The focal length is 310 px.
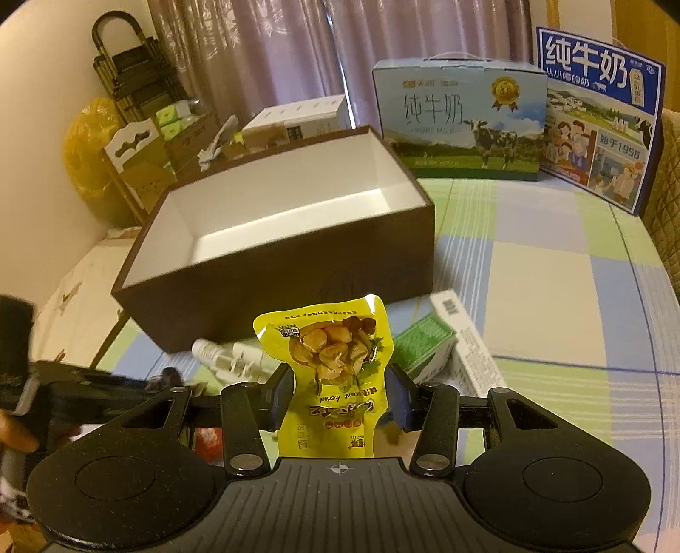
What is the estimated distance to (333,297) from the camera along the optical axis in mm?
329

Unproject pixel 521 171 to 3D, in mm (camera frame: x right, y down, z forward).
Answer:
(314, -213, 454)

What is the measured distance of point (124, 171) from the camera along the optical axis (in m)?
0.946

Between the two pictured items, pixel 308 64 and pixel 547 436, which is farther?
pixel 308 64

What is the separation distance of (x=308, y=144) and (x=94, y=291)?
1167 millimetres

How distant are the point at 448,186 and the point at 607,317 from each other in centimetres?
33.0

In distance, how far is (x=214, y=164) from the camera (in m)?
1.071

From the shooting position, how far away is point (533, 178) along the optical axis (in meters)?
0.456

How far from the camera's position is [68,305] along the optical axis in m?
1.027

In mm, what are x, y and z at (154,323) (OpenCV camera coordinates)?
(-210, 32, 317)

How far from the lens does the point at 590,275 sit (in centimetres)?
31.3

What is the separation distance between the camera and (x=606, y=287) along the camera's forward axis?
0.963 ft

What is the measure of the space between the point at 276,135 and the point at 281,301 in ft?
1.136

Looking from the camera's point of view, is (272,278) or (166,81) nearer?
(272,278)

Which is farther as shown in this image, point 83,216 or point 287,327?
point 83,216

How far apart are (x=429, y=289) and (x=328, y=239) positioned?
0.451 ft

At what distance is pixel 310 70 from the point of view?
1.261m

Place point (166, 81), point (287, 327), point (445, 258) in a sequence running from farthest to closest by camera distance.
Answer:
point (166, 81) > point (445, 258) > point (287, 327)

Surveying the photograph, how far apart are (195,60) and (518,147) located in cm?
181.2

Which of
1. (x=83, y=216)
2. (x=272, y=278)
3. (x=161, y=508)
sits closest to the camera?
(x=161, y=508)

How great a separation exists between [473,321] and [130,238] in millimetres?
1492

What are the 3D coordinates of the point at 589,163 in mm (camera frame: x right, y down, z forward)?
(429, -226, 383)

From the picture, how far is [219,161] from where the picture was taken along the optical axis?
1.077m
